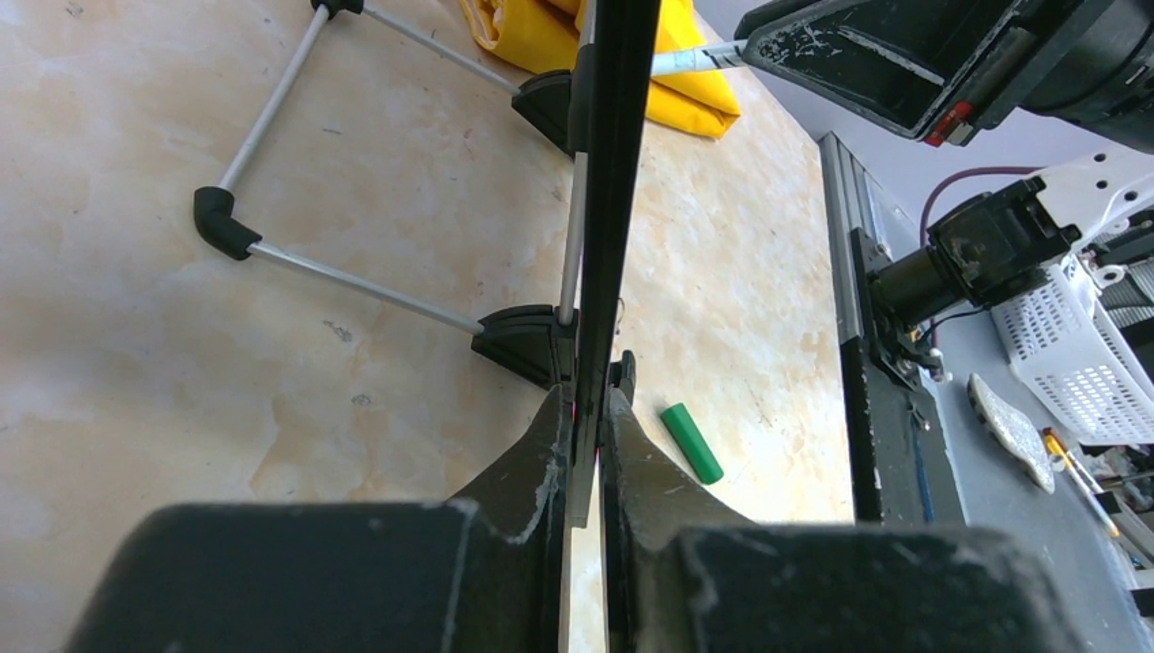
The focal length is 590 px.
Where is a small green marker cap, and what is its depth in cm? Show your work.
Pixel: (679, 422)
Endpoints: (670, 408), (715, 482)
Size in the image = sqrt((715 - 670)**2 + (482 - 408)**2) = 87 px
Actual size ~ 4.1 cm
Distance = focal length * actual size / size in the image = 590 * 4.1 / 87 = 27.8 cm
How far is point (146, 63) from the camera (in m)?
0.196
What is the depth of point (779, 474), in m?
0.333
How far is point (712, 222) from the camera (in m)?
0.426
